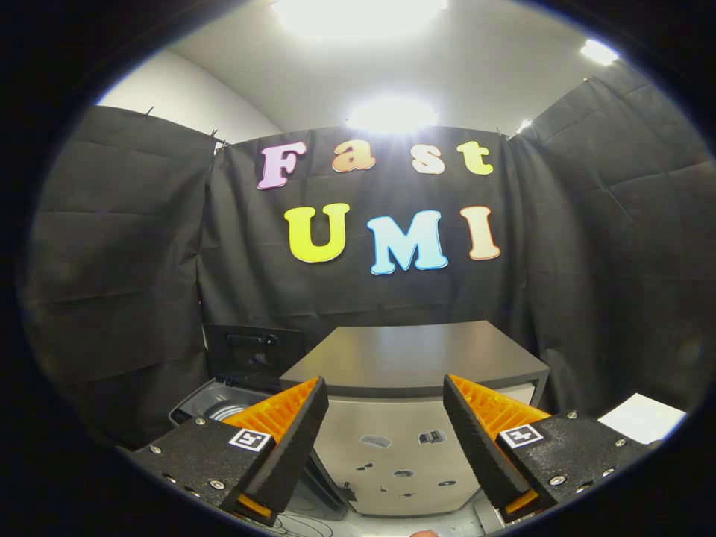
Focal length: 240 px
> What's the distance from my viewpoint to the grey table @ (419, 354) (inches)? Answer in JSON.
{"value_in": 14.6}
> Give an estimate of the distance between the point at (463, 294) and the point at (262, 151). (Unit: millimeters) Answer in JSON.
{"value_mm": 1388}
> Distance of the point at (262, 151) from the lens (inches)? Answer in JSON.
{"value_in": 46.8}
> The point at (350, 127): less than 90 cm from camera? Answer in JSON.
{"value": false}
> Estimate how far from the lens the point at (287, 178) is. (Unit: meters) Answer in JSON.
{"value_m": 1.179}
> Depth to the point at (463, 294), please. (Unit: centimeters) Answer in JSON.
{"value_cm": 100.3}
